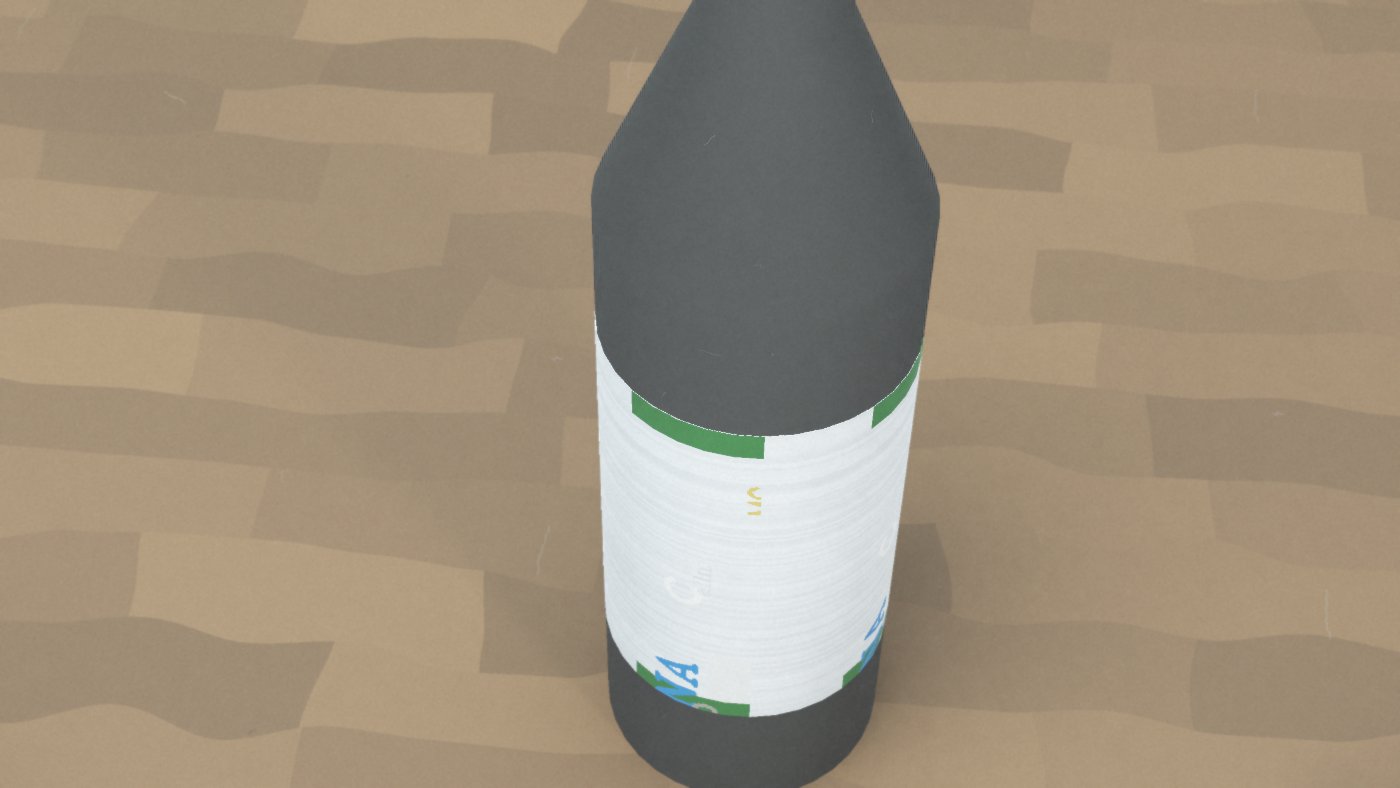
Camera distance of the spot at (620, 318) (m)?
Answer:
roughly 0.442 m
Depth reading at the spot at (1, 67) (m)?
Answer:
roughly 0.763 m
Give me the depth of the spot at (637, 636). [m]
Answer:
roughly 0.523 m
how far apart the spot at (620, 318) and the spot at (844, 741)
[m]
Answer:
roughly 0.170 m
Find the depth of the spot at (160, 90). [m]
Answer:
roughly 0.755 m
